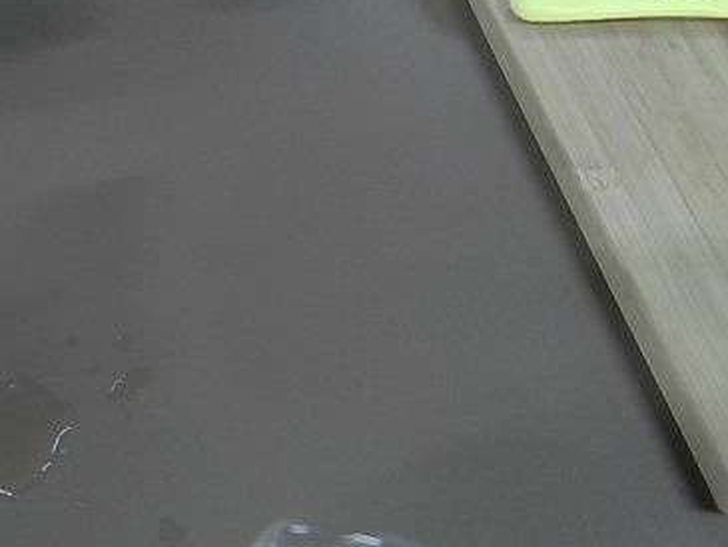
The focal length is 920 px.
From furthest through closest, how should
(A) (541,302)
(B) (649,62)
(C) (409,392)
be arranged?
(B) (649,62), (A) (541,302), (C) (409,392)

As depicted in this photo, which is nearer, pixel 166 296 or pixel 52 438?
pixel 52 438

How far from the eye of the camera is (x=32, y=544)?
1.120 ft

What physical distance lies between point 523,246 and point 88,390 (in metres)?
0.20

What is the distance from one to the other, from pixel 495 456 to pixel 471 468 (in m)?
0.01

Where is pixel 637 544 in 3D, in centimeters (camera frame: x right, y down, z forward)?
(10.2, 10.1, 37.0)

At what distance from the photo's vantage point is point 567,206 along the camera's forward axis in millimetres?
433

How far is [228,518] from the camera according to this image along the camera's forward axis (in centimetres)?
35.5

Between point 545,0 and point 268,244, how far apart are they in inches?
7.17

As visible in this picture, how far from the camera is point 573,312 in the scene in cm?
41.0

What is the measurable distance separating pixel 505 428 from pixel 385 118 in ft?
0.51

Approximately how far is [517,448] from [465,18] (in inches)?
8.75

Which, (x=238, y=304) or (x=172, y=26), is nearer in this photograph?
(x=238, y=304)

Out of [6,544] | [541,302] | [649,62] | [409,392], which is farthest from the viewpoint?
[649,62]

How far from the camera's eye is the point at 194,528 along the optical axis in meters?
0.35

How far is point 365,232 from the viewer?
16.36 inches

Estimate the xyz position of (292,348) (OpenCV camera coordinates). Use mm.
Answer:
(-30, 31, 388)

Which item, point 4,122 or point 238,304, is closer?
point 238,304

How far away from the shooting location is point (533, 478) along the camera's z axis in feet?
1.23

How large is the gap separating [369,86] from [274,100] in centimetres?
4.8

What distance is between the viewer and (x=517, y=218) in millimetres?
428

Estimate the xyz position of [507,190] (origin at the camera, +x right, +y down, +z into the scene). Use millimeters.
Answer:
(66, -38, 434)

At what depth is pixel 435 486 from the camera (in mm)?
370
